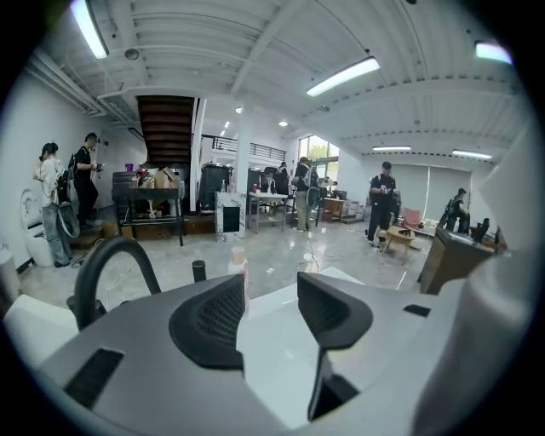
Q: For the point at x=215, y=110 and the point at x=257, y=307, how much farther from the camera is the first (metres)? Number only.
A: 4.76
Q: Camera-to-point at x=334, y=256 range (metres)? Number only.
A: 1.84
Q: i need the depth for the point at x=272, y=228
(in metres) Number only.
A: 2.96
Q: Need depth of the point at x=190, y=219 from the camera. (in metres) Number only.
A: 2.08
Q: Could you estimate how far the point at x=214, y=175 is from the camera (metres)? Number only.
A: 2.31
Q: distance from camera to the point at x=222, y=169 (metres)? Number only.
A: 2.37
